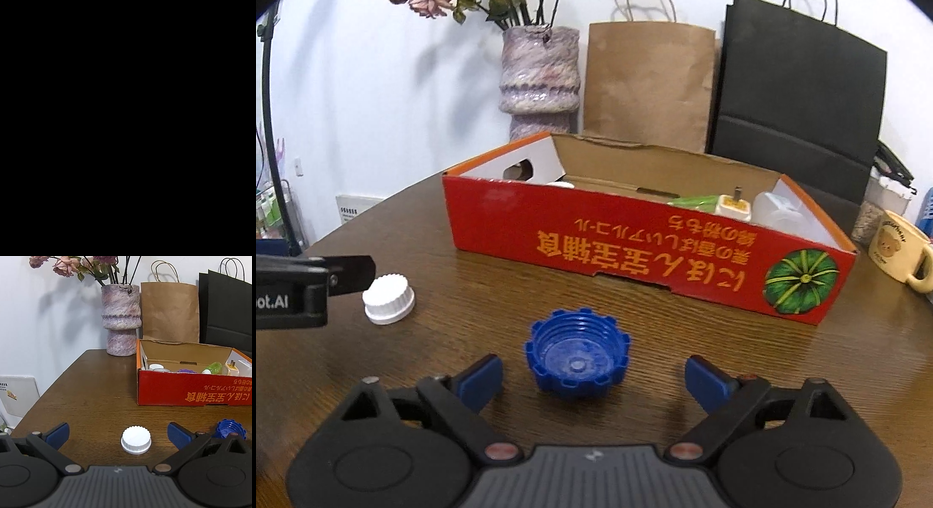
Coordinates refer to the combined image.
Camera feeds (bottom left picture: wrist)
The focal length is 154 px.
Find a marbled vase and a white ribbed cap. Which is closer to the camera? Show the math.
Marbled vase: pixel (120, 320), depth: about 43.4 cm
White ribbed cap: pixel (135, 442), depth: about 18.4 cm
Compare the depths: 18.4 < 43.4
Answer: white ribbed cap
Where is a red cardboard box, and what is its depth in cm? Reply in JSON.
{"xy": [202, 392], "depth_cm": 24.4}
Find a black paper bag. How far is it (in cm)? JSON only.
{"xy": [232, 314], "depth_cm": 36.7}
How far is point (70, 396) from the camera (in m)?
0.310
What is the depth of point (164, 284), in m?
0.417
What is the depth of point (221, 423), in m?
0.193
